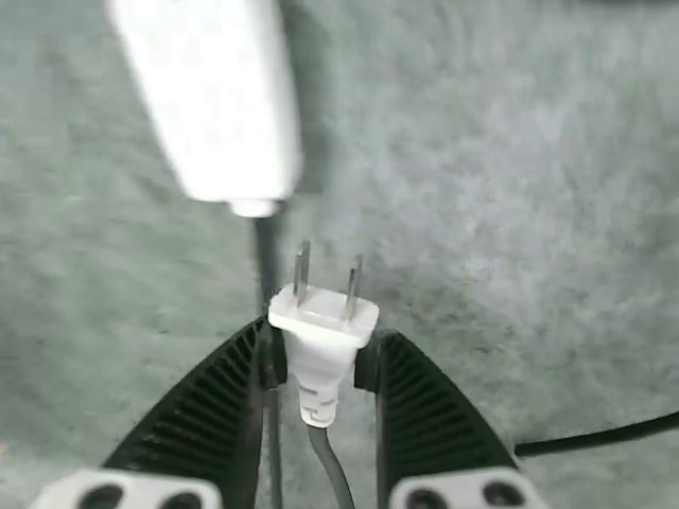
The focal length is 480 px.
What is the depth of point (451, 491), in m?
0.074
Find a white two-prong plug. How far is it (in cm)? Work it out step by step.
Position in the image: (329, 323)
Opposite edges: (268, 311), (357, 351)
Size in the image = sqrt((357 - 268)^2 + (351 - 311)^2) = 98 px
True size: about 2.4 cm
Distance from the camera = focal length * true size / size in the image = 480 * 2.4 / 98 = 11.8 cm
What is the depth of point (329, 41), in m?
0.116
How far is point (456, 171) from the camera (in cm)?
12.7
